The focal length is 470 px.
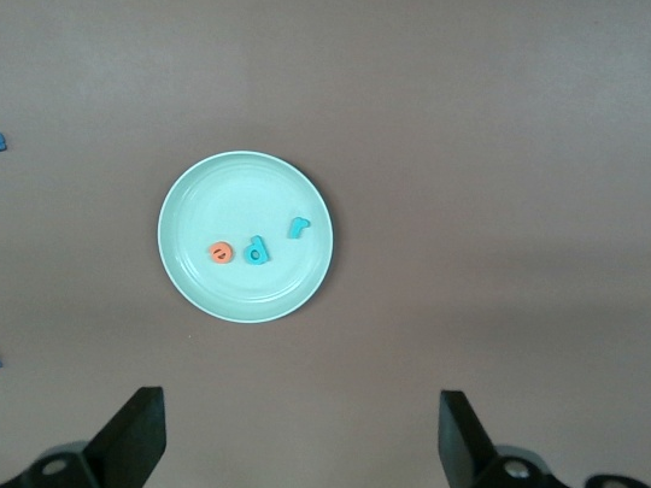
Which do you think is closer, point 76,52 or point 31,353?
point 76,52

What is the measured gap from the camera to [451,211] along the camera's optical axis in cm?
53.5

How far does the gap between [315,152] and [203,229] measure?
0.522 ft

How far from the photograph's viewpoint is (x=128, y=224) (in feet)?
1.839

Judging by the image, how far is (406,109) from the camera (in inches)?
20.17

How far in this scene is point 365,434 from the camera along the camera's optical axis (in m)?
0.604

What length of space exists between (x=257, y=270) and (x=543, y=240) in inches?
13.25

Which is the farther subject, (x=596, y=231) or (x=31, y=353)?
(x=31, y=353)

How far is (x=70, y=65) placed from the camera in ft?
1.717

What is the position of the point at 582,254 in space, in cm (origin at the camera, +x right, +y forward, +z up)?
(30.2, 53.7, -1.3)

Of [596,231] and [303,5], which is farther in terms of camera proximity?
[596,231]

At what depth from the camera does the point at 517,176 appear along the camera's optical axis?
0.522m

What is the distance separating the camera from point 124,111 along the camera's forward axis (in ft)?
1.743

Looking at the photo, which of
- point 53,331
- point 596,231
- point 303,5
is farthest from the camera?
point 53,331

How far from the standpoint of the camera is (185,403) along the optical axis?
23.97 inches

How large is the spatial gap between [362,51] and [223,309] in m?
0.334

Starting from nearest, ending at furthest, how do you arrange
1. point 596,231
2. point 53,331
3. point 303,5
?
point 303,5
point 596,231
point 53,331

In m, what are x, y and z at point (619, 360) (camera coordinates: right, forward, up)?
(0.360, 0.562, -0.143)

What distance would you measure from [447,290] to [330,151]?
0.707 ft

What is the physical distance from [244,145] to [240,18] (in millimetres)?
136

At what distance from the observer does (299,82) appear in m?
0.513

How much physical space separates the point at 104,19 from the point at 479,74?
417mm

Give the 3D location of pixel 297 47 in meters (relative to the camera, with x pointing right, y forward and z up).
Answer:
(-0.031, 0.505, 0.215)
